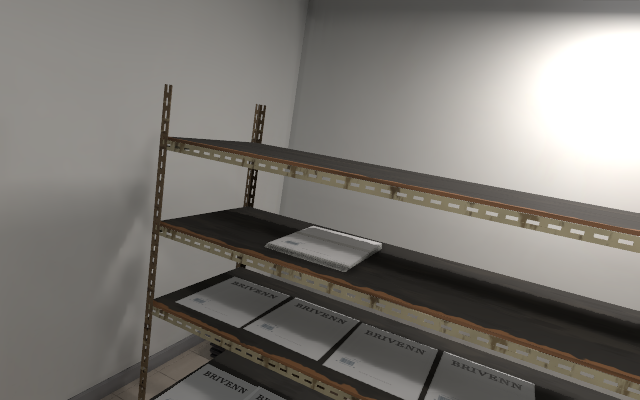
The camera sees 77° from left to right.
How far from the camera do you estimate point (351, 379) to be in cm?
139.3

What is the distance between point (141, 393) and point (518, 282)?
1664 millimetres

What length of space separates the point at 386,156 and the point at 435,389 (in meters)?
2.020

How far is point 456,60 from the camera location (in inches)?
113.30

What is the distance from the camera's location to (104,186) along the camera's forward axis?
2.045 metres

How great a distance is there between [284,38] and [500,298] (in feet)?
8.333

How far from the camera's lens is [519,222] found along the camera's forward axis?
3.483 ft

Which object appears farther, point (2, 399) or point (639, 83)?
point (639, 83)

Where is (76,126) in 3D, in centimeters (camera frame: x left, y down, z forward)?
(111.2, -33.6, 185.5)

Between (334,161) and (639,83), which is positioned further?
(639,83)

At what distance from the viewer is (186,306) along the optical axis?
1727 mm

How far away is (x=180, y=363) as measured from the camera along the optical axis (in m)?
2.723

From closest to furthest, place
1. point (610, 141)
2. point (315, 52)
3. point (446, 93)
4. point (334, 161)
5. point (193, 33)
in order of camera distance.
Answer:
point (334, 161) → point (193, 33) → point (610, 141) → point (446, 93) → point (315, 52)

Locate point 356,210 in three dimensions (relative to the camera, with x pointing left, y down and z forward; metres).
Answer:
(-0.298, 0.086, 3.314)

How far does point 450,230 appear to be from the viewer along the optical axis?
117.96 inches

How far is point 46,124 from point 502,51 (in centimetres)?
269.4

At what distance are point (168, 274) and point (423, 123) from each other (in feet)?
6.782

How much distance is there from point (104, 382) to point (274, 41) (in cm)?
250.4

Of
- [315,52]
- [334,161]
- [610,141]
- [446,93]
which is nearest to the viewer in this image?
[334,161]

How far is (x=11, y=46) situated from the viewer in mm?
1565

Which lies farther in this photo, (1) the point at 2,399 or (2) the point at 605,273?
(2) the point at 605,273

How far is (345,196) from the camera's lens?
3347 millimetres

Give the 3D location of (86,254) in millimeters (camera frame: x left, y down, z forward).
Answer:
(1171, 273, 2036)
